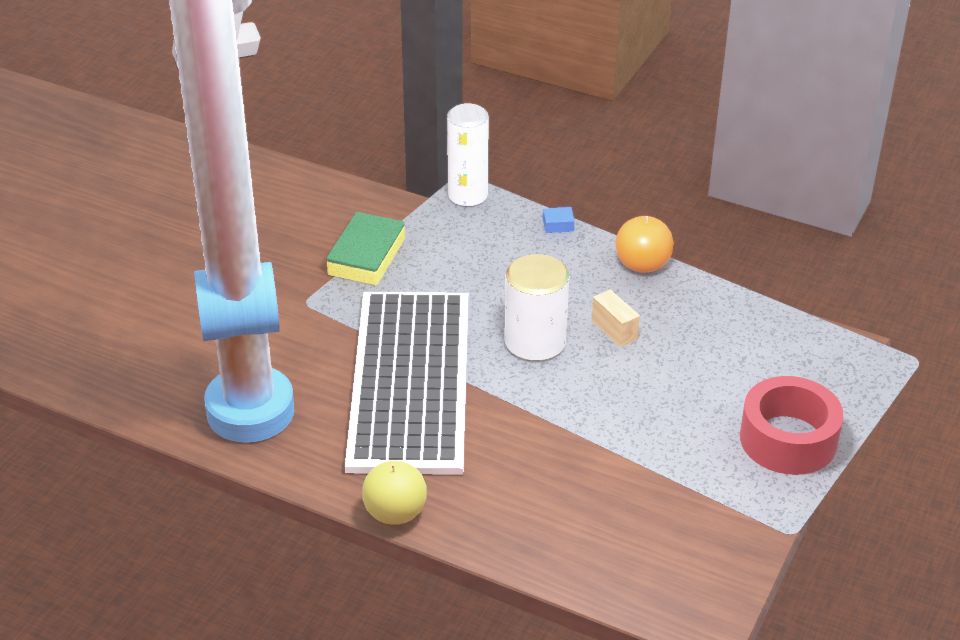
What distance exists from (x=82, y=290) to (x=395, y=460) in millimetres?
509

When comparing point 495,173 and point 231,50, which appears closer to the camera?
point 231,50

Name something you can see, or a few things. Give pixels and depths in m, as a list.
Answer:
- can [536,307]: 1.869 m

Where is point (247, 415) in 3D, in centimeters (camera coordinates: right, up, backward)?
(-25.9, -10.7, -180.6)

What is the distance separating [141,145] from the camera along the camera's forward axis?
226.8 cm

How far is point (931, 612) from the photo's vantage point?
260.5cm

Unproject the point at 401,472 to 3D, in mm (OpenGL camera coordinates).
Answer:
(-83, -160, -1702)

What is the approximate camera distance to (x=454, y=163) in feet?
6.948

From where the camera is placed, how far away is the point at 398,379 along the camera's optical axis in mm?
1878

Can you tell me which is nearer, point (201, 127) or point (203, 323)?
point (201, 127)

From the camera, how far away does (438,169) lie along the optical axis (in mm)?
3333

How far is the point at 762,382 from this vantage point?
1.831 m

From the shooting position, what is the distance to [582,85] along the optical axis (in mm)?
3749

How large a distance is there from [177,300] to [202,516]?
0.832m

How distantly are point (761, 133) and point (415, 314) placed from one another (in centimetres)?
153.1

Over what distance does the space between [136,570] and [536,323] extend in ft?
3.555

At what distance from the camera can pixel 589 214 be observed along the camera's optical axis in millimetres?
3410

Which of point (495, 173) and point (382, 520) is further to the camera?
point (495, 173)
